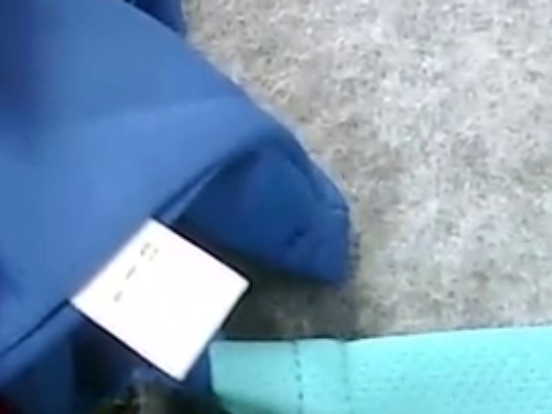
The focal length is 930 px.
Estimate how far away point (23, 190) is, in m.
0.112
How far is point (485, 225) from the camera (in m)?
0.149
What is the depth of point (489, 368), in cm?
13.0
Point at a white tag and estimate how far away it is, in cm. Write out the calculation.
Location: (166, 294)
Edge pixels: (112, 259), (215, 333)
Size in the image = sqrt((215 - 112)**2 + (333 - 259)**2) = 127 px
Physical size ~ 1.5 cm
Depth = focal length * physical size / size in the image = 930 * 1.5 / 127 = 11.0 cm
